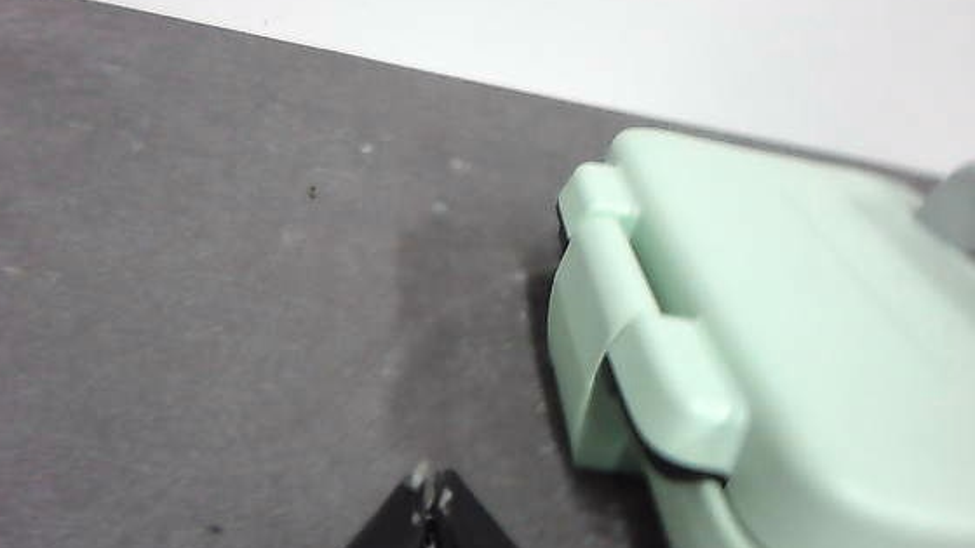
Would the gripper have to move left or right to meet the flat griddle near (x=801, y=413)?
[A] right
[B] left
A
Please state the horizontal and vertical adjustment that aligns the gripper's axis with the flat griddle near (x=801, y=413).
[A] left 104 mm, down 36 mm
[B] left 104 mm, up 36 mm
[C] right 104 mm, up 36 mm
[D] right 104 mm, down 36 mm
D
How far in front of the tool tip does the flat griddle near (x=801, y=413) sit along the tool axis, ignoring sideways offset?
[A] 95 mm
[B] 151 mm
A
